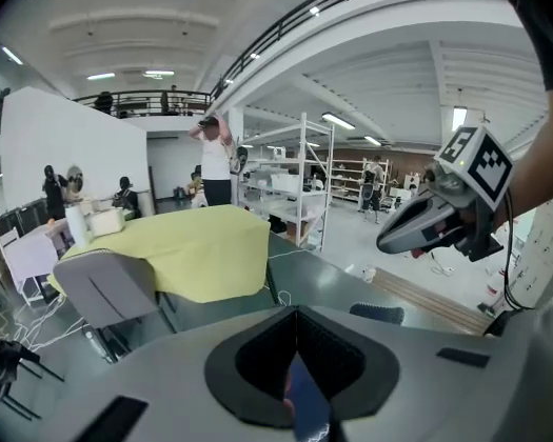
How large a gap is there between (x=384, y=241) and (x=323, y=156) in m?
6.165

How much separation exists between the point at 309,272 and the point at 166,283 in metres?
1.326

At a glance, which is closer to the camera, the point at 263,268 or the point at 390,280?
the point at 263,268

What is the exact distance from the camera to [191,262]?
691 mm

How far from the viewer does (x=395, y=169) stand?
5.103 metres

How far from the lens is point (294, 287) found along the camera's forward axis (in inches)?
55.70

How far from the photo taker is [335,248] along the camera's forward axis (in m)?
2.638

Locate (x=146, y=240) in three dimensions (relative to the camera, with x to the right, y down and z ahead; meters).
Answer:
(-0.636, 0.090, 0.674)

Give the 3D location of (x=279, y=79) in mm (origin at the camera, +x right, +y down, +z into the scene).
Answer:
(-3, -2037, 1864)

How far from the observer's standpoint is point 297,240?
2166 millimetres

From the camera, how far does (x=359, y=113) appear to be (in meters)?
3.154

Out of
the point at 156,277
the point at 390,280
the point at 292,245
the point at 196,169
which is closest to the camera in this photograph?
the point at 156,277

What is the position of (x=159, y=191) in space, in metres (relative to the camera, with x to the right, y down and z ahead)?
(-4.415, -1.142, 5.348)

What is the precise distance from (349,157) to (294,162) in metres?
5.261

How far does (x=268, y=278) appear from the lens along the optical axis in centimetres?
107.9

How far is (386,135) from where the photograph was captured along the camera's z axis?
4378 mm

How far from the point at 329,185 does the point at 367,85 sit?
6.490ft

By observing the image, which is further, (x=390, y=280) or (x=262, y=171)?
(x=262, y=171)

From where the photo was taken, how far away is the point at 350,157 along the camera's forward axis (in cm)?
596.8

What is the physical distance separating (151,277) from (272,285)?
0.759 meters

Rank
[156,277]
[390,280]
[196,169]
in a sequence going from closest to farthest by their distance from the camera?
[156,277] < [390,280] < [196,169]

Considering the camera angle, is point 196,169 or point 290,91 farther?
point 196,169

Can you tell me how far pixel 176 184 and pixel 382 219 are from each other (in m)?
7.381
